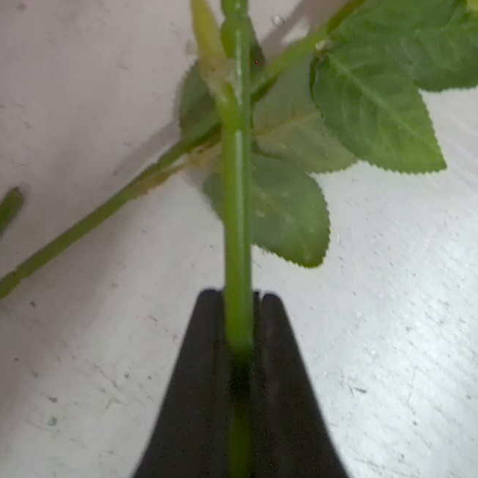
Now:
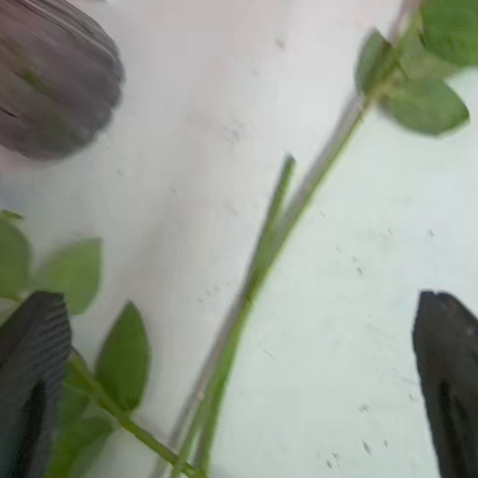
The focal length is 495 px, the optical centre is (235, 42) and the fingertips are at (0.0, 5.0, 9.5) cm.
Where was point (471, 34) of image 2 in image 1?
[394, 100]
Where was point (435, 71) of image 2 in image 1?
[307, 148]
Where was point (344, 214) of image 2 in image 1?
[69, 319]
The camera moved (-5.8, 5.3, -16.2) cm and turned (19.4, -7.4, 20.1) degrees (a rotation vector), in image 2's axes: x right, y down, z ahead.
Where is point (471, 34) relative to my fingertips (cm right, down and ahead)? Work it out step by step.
In image 1: (394, 100)
Lens distortion: small
Without the rotation = (394, 100) rotated by (-19.4, 7.4, -20.1) degrees = (528, 207)
Shift in y = 207 - 34 = 173 px
Pixels from centre = 207 - 42 = 165 px
Depth = (focal length * move down - pixels from centre * move ahead) / shift = (495 * 5.3 - 165 * (-16.2)) / 173 = (2623.5 - (-2673)) / 173 = 5296.5 / 173 = 30.6 cm
Right of the camera = (x - centre x) * depth / focal length = (471 - 235) * 30.6 / 495 = 14.6 cm
Down from the camera = (y - centre y) * depth / focal length = (34 - 42) * 30.6 / 495 = -0.5 cm
From the fingertips = (right, down, depth) - fingertips = (14.6, -0.5, 30.6) - (0.0, 5.0, 9.5) = (14.6, -5.5, 21.1) cm
Would closing now pinch that exact spot? no
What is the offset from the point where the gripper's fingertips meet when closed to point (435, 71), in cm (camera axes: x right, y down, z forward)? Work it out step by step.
In image 1: (307, 148)
Lens distortion: small
Without the rotation = (307, 148) rotated by (-19.4, 7.4, -20.1) degrees = (459, 297)
Shift in y = 297 - 71 = 226 px
Pixels from centre = 297 - 42 = 255 px
Depth = (focal length * move down - pixels from centre * move ahead) / shift = (495 * 5.3 - 255 * (-16.2)) / 226 = (2623.5 - (-4131)) / 226 = 6754.5 / 226 = 29.9 cm
Right of the camera: about 12.1 cm
Down from the camera: about 1.6 cm
From the fingertips = (right, down, depth) - fingertips = (12.1, 1.6, 29.9) - (0.0, 5.0, 9.5) = (12.1, -3.4, 20.4) cm
Would closing now pinch that exact spot? no
